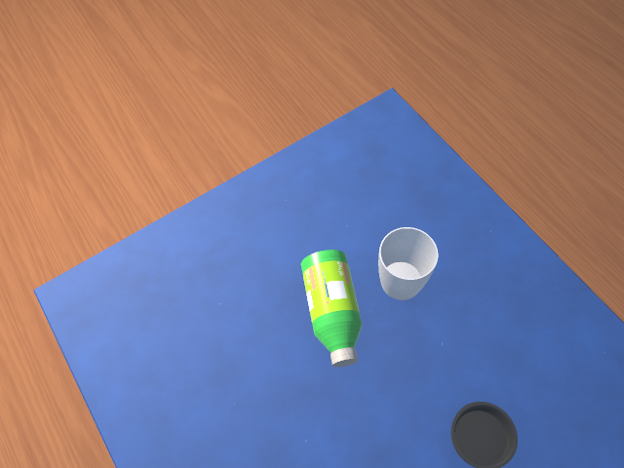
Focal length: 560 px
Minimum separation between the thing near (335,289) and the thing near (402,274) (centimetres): 3.4
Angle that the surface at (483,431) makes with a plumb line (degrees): 90
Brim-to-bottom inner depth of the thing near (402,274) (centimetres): 7.9
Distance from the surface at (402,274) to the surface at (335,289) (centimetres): 10.7
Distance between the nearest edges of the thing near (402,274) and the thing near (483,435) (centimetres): 13.7
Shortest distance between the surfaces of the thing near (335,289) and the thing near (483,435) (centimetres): 12.0
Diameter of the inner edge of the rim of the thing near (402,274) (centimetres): 6.3
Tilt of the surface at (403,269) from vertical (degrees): 90
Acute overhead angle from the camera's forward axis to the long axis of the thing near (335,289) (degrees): 6
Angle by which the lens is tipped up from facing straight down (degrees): 27
